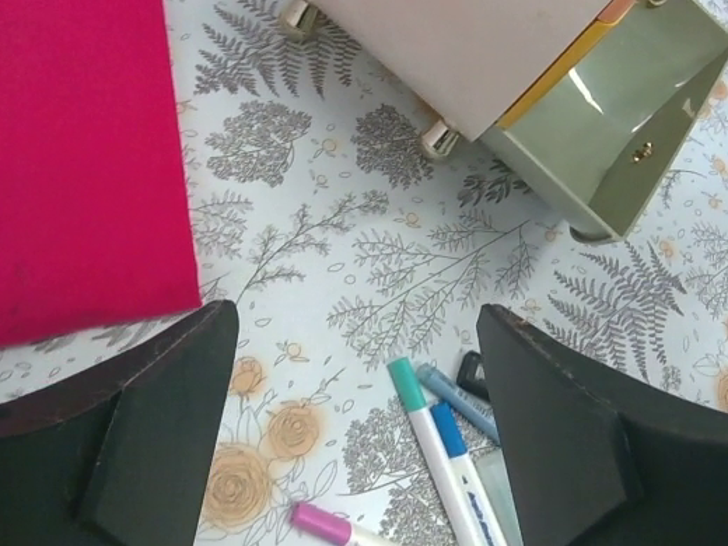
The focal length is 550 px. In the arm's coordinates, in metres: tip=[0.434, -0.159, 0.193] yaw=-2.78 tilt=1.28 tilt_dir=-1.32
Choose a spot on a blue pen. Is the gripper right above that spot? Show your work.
Blue pen: at (476, 410)
Spot straight below the gripper: (258, 392)
Gap right in the picture ≈ 0.128 m
Gap up in the picture ≈ -0.006 m
Picture right, in the arm's axes = (cos(yaw), sin(yaw)) = (cos(-2.78), sin(-2.78)) = (-0.935, -0.354)
Picture up, in the arm's axes = (-sin(yaw), cos(yaw)) = (0.354, -0.935)
Move = gap right × picture right + gap up × picture up = 0.128 × (-0.935, -0.354) + (-0.006) × (0.354, -0.935) = (-0.122, -0.040) m
Goal = tip + move = (0.434, -0.159) + (-0.122, -0.040) = (0.312, -0.199) m
Length of the move = √((-0.122)² + (-0.040)²) = 0.128 m
Lined up (within 0.02 m)? 0.128 ≥ 0.02, so no
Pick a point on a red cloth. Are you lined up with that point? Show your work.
Red cloth: at (59, 233)
Spot straight below the gripper: (258, 392)
Gap right in the picture ≈ -0.109 m
Gap up in the picture ≈ 0.071 m
Picture right, in the arm's axes = (cos(yaw), sin(yaw)) = (cos(-2.78), sin(-2.78)) = (-0.935, -0.354)
Picture up, in the arm's axes = (-sin(yaw), cos(yaw)) = (0.354, -0.935)
Move = gap right × picture right + gap up × picture up = -0.109 × (-0.935, -0.354) + 0.071 × (0.354, -0.935) = (0.127, -0.028) m
Goal = tip + move = (0.434, -0.159) + (0.127, -0.028) = (0.561, -0.187) m
Length of the move = √(0.127² + (-0.028)²) = 0.130 m
Lined up (within 0.02 m)? 0.130 ≥ 0.02, so no
